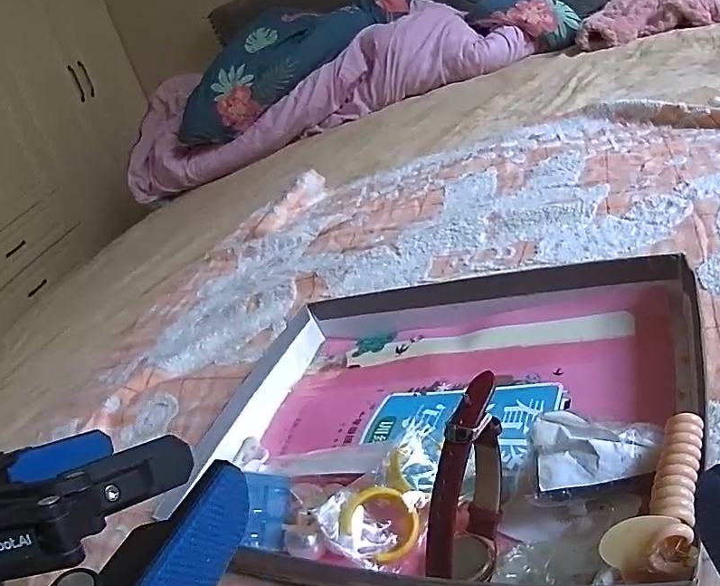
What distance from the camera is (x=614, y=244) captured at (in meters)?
0.42

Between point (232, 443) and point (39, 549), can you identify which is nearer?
point (39, 549)

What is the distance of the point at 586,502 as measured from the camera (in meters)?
0.22

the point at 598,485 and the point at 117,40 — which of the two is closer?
the point at 598,485

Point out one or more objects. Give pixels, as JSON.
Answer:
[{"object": "brown-strapped watch", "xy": [463, 491]}, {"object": "coiled peach hair tie", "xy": [676, 482]}]

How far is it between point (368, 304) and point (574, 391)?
0.19 m

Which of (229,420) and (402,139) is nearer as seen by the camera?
(229,420)

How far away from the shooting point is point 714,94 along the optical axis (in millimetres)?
650

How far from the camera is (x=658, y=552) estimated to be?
159 millimetres

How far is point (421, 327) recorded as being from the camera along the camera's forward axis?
425 mm

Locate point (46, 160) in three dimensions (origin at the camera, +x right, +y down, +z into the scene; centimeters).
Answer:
(-152.2, -62.2, 230.0)

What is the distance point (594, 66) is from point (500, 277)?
917 millimetres

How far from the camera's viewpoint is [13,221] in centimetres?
213.5

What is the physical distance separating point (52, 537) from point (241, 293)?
1.793 ft

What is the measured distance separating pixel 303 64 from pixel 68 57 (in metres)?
1.69

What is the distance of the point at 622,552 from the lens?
16.5 centimetres

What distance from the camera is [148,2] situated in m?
2.52

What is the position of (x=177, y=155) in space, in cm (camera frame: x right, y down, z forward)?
(-59.6, -43.4, 168.3)
